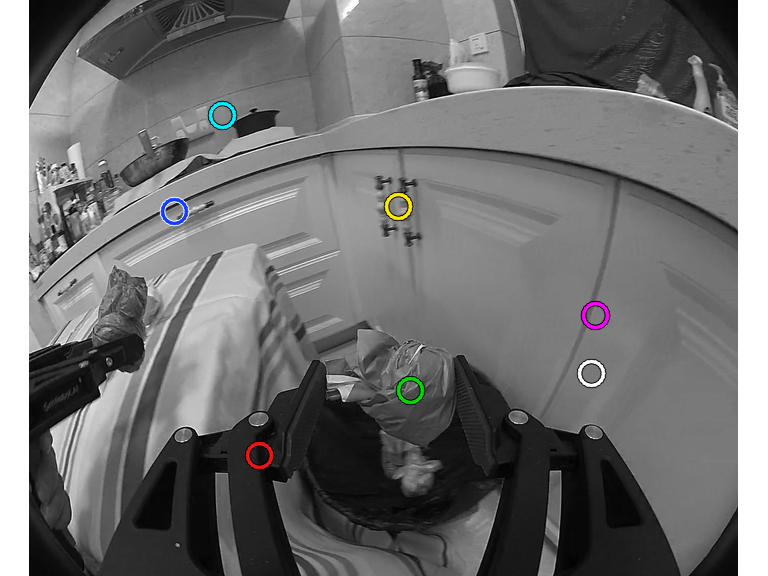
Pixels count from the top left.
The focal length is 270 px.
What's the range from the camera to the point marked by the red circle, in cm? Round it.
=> 6
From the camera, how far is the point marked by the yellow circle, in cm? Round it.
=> 46
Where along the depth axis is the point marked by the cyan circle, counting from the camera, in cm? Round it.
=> 84
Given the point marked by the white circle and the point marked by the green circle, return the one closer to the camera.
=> point marked by the green circle
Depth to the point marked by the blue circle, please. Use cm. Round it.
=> 55
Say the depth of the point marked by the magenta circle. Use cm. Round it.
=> 20
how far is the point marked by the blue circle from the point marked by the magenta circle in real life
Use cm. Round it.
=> 89
